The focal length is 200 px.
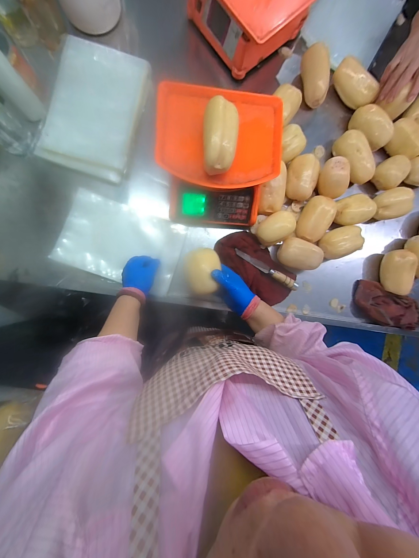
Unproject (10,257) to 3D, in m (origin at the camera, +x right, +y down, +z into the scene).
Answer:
(-0.515, -0.055, 0.528)

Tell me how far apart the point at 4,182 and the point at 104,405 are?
2.068ft

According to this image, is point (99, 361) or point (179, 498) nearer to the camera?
point (179, 498)

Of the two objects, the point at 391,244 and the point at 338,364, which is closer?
the point at 338,364

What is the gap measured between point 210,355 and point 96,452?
0.160 metres

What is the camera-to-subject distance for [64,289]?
50.5 centimetres

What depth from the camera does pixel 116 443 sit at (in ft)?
0.697

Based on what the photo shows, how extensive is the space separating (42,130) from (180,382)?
2.171ft

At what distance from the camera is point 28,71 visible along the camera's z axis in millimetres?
505

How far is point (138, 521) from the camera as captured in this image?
155 millimetres

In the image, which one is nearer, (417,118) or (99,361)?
(99,361)

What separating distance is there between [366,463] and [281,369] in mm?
114

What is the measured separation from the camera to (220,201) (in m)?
0.530

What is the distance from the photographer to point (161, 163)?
443 mm

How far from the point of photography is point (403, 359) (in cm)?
143.5

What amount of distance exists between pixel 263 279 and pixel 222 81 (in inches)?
24.39

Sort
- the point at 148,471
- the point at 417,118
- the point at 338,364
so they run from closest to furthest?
the point at 148,471 < the point at 338,364 < the point at 417,118

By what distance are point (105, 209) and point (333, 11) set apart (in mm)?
879

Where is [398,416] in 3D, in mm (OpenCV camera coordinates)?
(172, 125, 186)

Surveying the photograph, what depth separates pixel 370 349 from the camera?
1.394 m

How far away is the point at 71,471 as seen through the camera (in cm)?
18.1

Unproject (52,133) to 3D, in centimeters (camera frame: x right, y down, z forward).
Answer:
(-38.8, -36.0, 50.6)

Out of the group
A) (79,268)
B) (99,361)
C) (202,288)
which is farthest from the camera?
(79,268)
